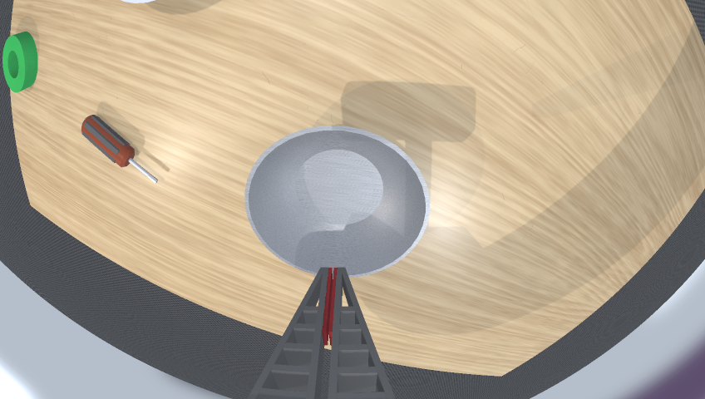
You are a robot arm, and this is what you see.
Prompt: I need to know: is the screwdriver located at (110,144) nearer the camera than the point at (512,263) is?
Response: Yes

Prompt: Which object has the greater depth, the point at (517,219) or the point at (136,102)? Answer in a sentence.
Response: I'd go with the point at (517,219).

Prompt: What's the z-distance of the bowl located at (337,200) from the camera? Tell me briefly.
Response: Somewhere near 23.2 cm.

